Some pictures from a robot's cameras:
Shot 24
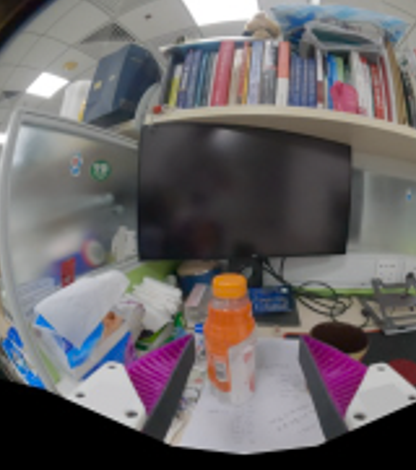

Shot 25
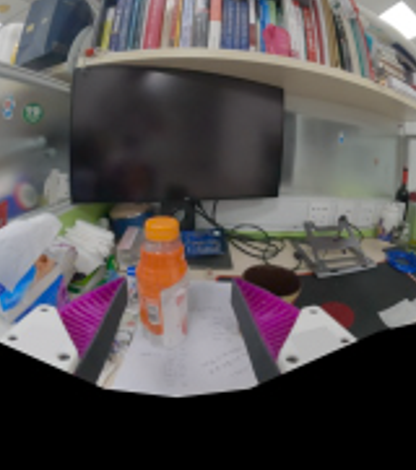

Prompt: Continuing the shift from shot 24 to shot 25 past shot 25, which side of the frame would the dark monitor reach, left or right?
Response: Left

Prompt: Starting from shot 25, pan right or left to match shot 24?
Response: Left

